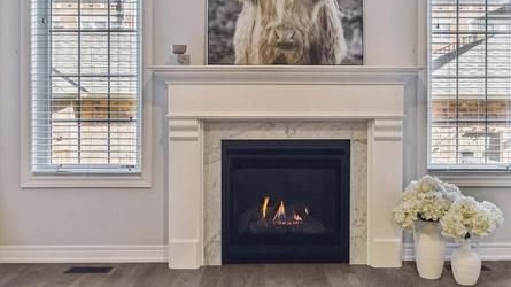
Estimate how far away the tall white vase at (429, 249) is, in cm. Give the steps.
Edges: (428, 221), (431, 279)
Physical size ~ 38.2 cm
Size in pixels = sqrt((431 - 428)**2 + (279 - 221)**2) = 58 px
Focal length ~ 480 px
Distance = focal length * physical size / size in pixels = 480 * 38.2 / 58 = 316.1 cm
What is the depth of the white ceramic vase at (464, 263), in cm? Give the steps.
Edges: (465, 239), (465, 286)
Physical size ~ 28.8 cm
Size in pixels = 286 - 239 = 47 px
Distance = focal length * physical size / size in pixels = 480 * 28.8 / 47 = 294.1 cm
